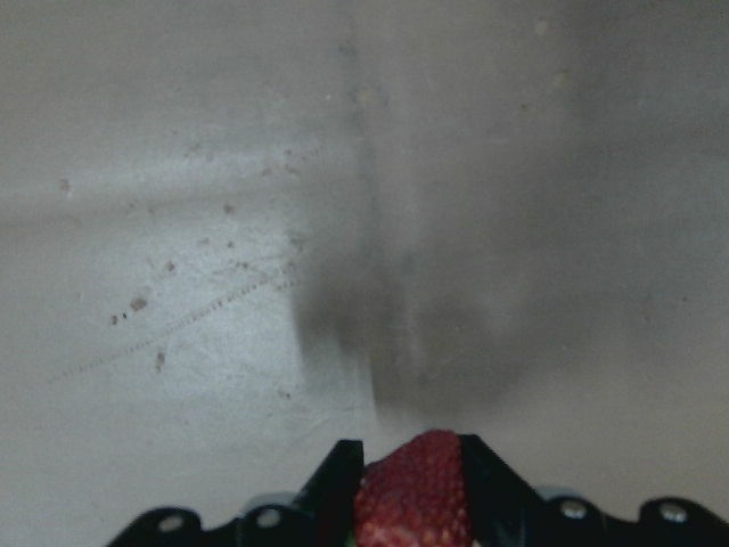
whats the distance gripper tips -> the red strawberry
1. 6.1 centimetres
2. 4.2 centimetres
2.

